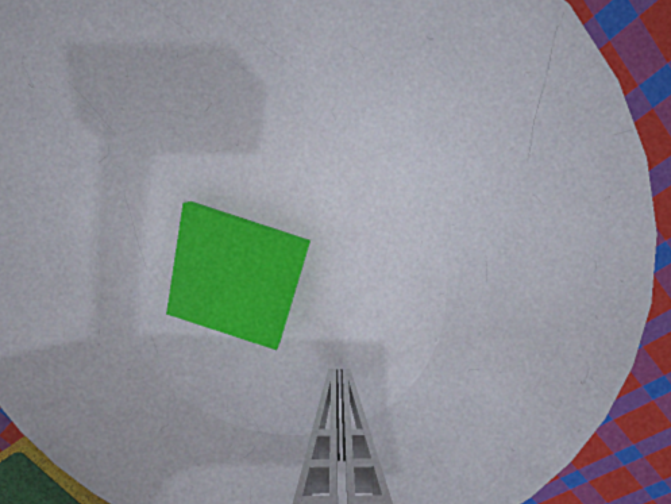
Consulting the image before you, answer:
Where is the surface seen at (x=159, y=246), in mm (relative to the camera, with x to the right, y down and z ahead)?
(-70, -2, 115)

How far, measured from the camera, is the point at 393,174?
0.100 meters

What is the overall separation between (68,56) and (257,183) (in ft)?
0.212

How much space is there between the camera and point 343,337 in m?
0.119

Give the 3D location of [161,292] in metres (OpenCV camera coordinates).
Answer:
(-0.073, 0.017, 0.121)

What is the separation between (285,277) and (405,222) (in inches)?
1.92

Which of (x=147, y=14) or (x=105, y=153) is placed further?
(x=105, y=153)

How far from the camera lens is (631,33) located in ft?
0.284

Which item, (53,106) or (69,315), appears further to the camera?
(69,315)

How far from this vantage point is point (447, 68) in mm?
80

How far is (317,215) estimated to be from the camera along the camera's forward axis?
10.6cm

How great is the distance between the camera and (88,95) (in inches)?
3.63

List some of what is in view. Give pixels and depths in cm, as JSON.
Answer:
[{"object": "tile", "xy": [234, 274], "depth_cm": 10.9}, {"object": "plate", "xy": [354, 149], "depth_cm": 9.8}, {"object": "sponge", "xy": [35, 483], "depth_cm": 11.9}]

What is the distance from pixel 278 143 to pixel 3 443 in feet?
0.763

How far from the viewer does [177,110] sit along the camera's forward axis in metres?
0.097

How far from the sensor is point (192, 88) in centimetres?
9.4

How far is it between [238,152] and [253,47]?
0.104 ft
